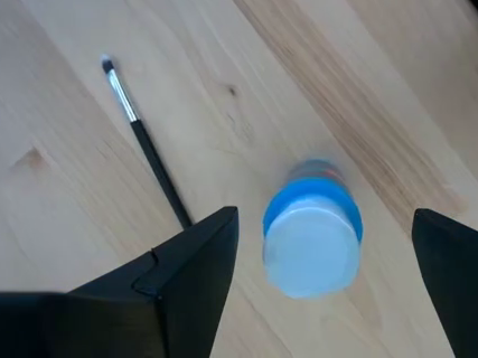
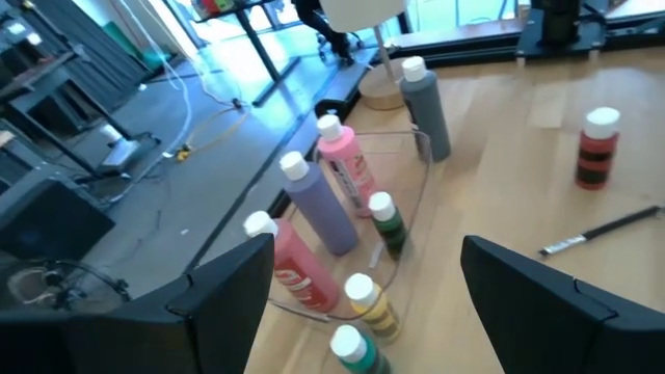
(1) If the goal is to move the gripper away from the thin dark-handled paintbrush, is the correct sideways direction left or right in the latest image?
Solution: left
